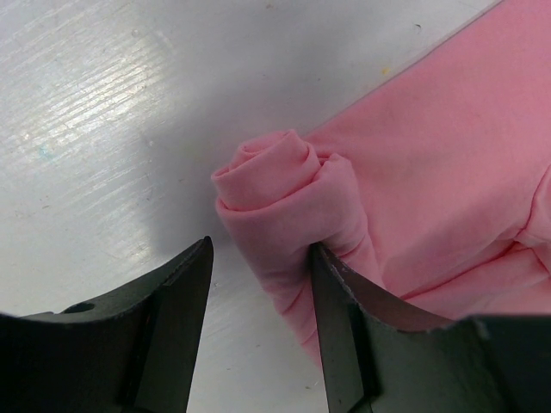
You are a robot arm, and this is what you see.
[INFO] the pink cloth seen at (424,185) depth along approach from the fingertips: 3.7 cm
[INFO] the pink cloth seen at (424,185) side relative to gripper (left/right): right
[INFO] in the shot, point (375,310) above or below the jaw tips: below
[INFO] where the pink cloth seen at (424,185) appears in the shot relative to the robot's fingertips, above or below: above
